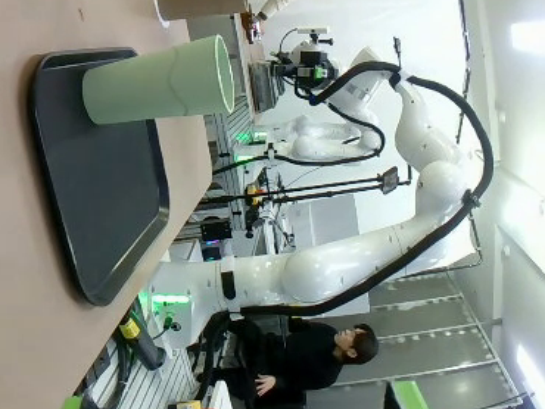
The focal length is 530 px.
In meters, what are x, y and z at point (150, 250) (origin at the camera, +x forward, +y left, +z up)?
(0.723, 0.168, -0.064)

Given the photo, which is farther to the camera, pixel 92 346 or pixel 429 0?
pixel 429 0

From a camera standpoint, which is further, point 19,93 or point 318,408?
point 318,408

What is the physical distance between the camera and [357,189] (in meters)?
2.462

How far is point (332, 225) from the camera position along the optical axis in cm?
260.5

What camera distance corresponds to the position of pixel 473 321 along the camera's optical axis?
4394 millimetres

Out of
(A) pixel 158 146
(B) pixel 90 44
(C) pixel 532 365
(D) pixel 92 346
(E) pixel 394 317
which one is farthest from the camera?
(E) pixel 394 317

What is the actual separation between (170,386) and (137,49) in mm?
735

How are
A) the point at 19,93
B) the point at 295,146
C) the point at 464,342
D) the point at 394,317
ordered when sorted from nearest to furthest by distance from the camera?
1. the point at 19,93
2. the point at 295,146
3. the point at 464,342
4. the point at 394,317

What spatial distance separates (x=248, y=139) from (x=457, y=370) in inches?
100.42

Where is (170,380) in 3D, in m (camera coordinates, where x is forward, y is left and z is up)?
(1.132, 0.226, -0.392)

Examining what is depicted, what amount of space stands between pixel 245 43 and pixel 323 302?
1.593 m

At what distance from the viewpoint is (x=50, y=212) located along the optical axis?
0.469 m

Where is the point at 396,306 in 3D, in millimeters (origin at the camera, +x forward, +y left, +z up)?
(4738, -1141, -929)

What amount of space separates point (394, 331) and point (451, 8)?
268.9 cm

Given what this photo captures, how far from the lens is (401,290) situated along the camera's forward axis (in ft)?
16.116

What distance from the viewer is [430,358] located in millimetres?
4106

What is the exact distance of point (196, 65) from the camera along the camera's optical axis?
1.738 feet

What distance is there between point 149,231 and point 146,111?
20.6 centimetres

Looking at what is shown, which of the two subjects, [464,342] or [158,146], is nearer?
[158,146]

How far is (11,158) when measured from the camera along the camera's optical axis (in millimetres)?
412

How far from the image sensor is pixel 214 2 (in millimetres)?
883

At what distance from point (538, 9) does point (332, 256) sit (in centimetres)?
285.4
